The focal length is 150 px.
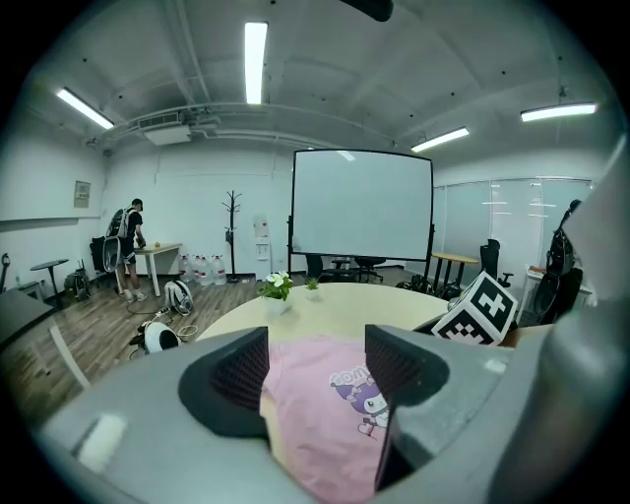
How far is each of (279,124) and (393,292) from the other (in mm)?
3729

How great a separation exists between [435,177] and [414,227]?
11.337ft

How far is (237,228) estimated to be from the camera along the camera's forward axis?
268.9cm

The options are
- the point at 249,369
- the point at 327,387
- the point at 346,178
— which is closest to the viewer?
the point at 249,369

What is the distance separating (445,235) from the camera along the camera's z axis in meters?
2.955

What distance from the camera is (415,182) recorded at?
1029 millimetres

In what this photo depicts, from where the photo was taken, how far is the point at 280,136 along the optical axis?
2211mm

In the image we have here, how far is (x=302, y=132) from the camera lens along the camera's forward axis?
271.9 centimetres

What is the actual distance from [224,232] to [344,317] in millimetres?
2919

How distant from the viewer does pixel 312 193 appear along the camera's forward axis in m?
1.161

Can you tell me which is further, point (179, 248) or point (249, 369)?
point (179, 248)

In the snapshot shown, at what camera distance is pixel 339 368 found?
0.269 m

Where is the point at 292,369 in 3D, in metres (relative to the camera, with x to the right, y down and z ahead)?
(-0.049, 0.232, 0.254)

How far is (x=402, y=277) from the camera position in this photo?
11.295 feet

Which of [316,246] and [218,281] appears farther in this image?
[218,281]

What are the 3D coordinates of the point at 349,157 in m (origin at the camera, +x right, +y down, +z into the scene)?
(0.266, -0.797, 1.067)

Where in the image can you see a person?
[125, 246]

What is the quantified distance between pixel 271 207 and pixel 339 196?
210.0 centimetres
